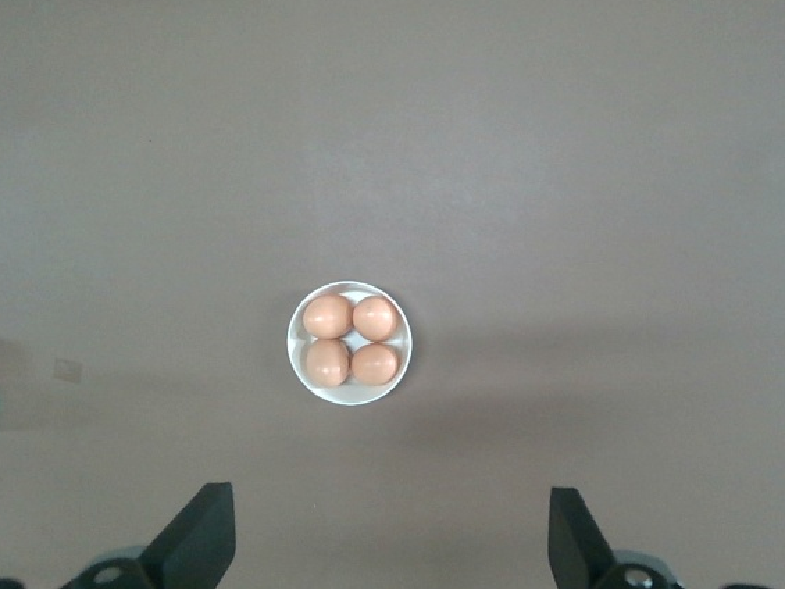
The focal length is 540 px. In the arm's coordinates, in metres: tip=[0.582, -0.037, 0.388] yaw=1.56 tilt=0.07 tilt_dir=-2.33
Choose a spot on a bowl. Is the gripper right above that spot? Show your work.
Bowl: at (350, 392)
Going straight down, the gripper lands at: (438, 334)
Gap right in the picture ≈ -0.085 m
Gap up in the picture ≈ -0.052 m
Picture right, in the arm's axes = (cos(yaw), sin(yaw)) = (cos(1.56), sin(1.56)) = (0.011, 1.000)
Picture up, in the arm's axes = (-sin(yaw), cos(yaw)) = (-1.000, 0.011)
Move = gap right · picture right + gap up · picture up = -0.085 · (0.011, 1.000) + (-0.052) · (-1.000, 0.011) = (0.051, -0.086) m
New position = tip + move = (0.582, -0.037) + (0.051, -0.086) = (0.633, -0.123) m
Distance to move = √(0.051² + (-0.086)²) = 0.100 m
Lined up (within 0.02 m)? 0.100 ≥ 0.02, so no
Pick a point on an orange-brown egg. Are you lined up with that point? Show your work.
Orange-brown egg: at (325, 356)
Going straight down, the gripper lands at: (438, 334)
Gap right in the picture ≈ -0.107 m
Gap up in the picture ≈ -0.014 m
Picture right, in the arm's axes = (cos(yaw), sin(yaw)) = (cos(1.56), sin(1.56)) = (0.011, 1.000)
Picture up, in the arm's axes = (-sin(yaw), cos(yaw)) = (-1.000, 0.011)
Move = gap right · picture right + gap up · picture up = -0.107 · (0.011, 1.000) + (-0.014) · (-1.000, 0.011) = (0.013, -0.107) m
New position = tip + move = (0.582, -0.037) + (0.013, -0.107) = (0.595, -0.144) m
Distance to move = √(0.013² + (-0.107)²) = 0.108 m
Lined up (within 0.02 m)? 0.108 ≥ 0.02, so no
